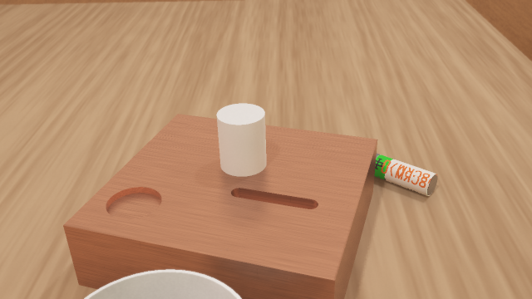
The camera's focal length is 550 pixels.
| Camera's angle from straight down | 60° |
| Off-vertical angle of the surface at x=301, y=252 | 90° |
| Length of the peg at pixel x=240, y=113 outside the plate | 30 mm |
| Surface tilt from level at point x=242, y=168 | 90° |
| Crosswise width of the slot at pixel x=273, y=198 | 8 mm |
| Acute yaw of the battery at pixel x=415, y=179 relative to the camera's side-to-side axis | 39° |
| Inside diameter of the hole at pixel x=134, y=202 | 27 mm |
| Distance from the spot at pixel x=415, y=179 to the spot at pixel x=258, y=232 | 124 mm |
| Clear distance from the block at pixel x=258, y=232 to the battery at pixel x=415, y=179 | 12 mm |
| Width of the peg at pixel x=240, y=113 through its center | 25 mm |
